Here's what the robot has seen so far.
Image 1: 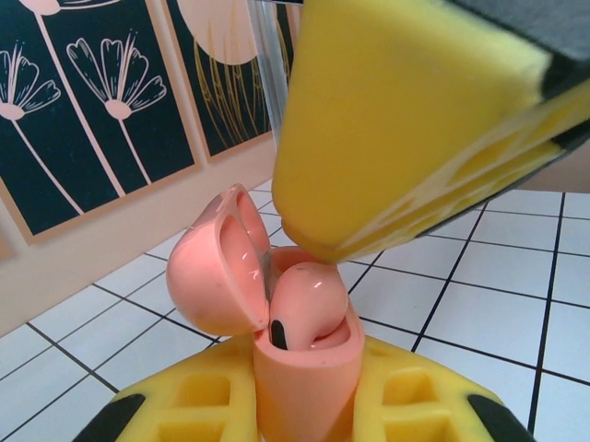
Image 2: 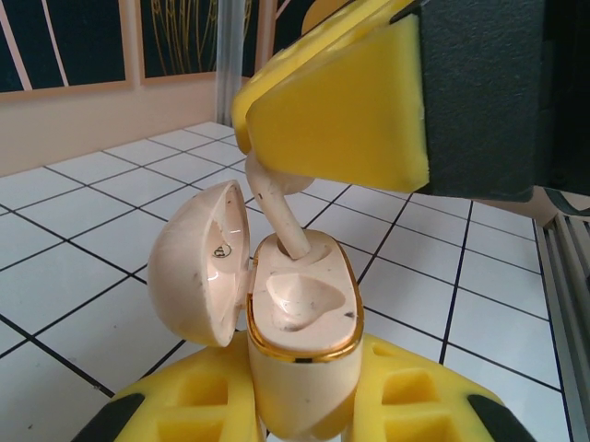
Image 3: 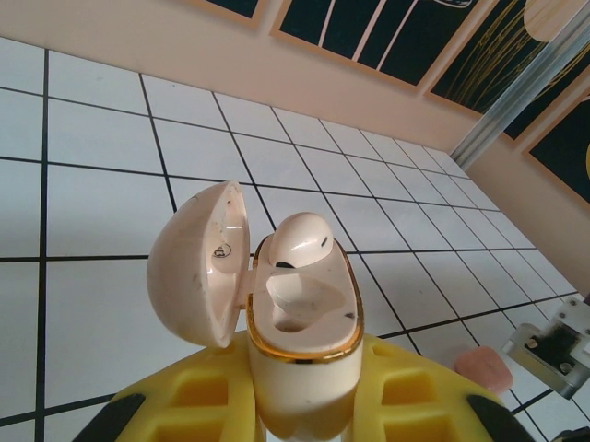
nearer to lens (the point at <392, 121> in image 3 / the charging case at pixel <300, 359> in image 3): the charging case at pixel <300, 359> in image 3
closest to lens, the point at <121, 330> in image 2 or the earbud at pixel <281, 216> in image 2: the earbud at pixel <281, 216> in image 2
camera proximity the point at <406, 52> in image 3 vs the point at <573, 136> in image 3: the point at <406, 52> in image 3
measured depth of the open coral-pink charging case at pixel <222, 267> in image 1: 2.2 inches
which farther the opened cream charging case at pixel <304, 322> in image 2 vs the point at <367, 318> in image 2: the point at <367, 318> in image 2
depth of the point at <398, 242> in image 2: 19.5 inches
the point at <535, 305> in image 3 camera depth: 21.0 inches
